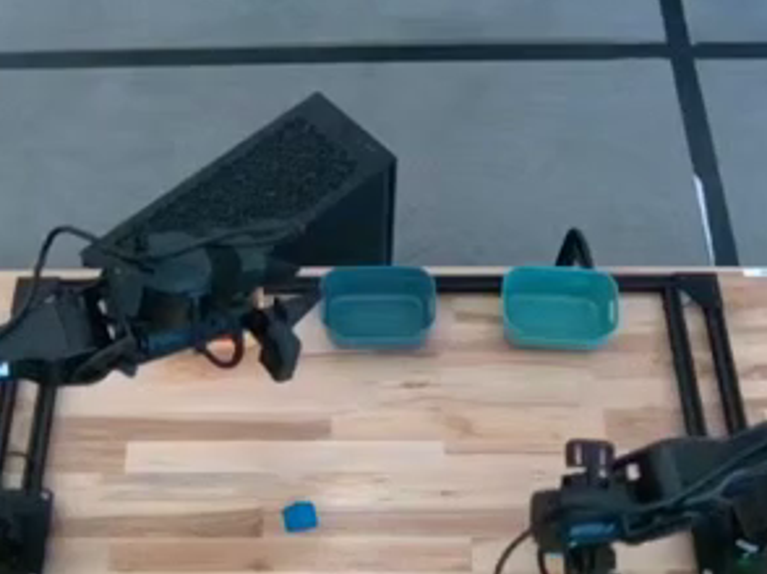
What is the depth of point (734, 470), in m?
0.729
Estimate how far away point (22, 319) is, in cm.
72.4
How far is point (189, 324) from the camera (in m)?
0.778
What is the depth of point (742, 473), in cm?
72.6
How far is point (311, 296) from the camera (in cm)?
86.2
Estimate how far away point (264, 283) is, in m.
0.880
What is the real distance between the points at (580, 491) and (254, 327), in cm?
35.6
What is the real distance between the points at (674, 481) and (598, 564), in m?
0.192
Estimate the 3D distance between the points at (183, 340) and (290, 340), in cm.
10.1
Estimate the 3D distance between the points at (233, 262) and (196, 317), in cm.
6.3
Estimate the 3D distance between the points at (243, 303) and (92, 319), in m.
0.140
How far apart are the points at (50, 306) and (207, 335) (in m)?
0.143
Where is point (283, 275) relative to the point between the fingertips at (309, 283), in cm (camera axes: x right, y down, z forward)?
-2.8, -0.8, -0.2
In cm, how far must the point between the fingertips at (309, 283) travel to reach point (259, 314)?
9.3
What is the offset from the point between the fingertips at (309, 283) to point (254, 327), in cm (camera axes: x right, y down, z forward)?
-5.0, 5.3, -6.9
